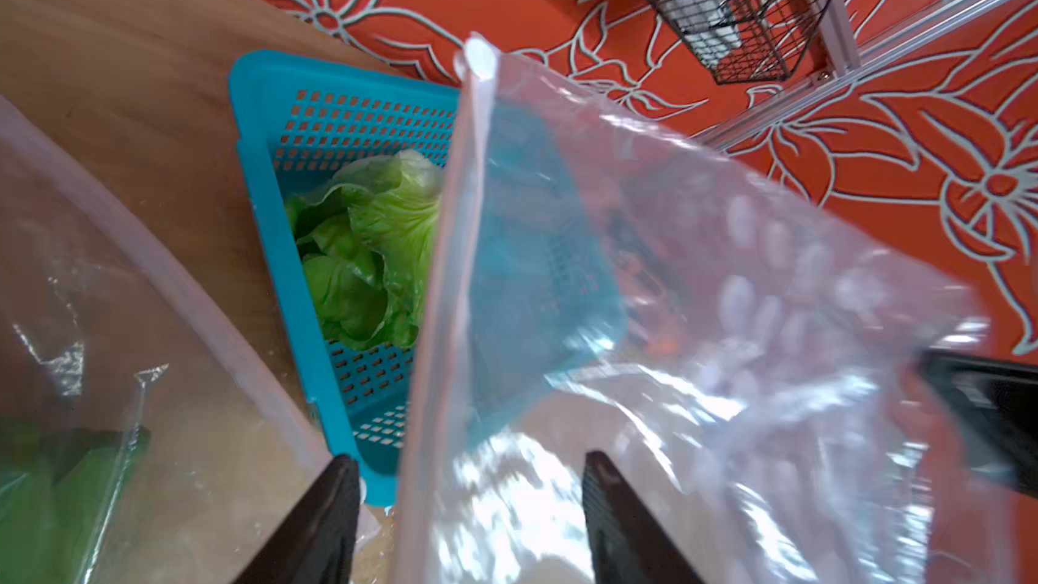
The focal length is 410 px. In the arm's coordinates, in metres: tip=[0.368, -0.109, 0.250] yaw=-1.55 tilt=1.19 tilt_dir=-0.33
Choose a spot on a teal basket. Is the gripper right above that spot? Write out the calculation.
Teal basket: at (321, 114)
Spot straight below the gripper: (213, 510)
Offset right in the picture ≈ -0.019 m (as if seen from straight overhead; perspective puts the point's pixel right of the landing spot)
Offset up in the picture ≈ 0.235 m
Picture right, in the arm's axes = (cos(yaw), sin(yaw)) = (cos(-1.55), sin(-1.55)) = (0.021, -1.000)
Picture up, in the arm's axes = (-sin(yaw), cos(yaw)) = (1.000, 0.021)
Move = offset right * picture right + offset up * picture up = -0.019 * (0.021, -1.000) + 0.235 * (1.000, 0.021) = (0.235, 0.024) m
Target = tip + move = (0.368, -0.109) + (0.235, 0.024) = (0.603, -0.085) m
Length of the move = sqrt(0.235^2 + 0.024^2) = 0.236 m
Lined up (within 0.02 m)? 0.236 >= 0.02, so no
